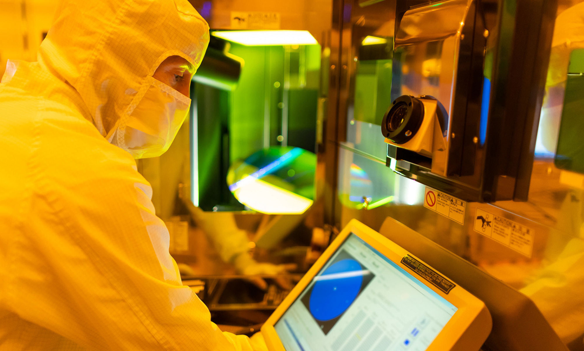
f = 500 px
Operator: For this image, is the face mask less than 38 cm away from the camera?
(a) Yes (b) No
Robot: (b) No
Operator: For this image, is the black camera lens located at (x=403, y=119) less than 50 cm away from the camera?
(a) No (b) Yes
Robot: (a) No
Operator: For this image, is the white camera housing less than 200 cm away from the camera?
(a) No (b) Yes
Robot: (b) Yes
Operator: For this image, is the point at (x=55, y=239) less than 40 cm away from the camera?
(a) No (b) Yes
Robot: (a) No
Operator: For this image, is the point at (x=386, y=292) less than 37 cm away from the camera?
(a) No (b) Yes
Robot: (a) No
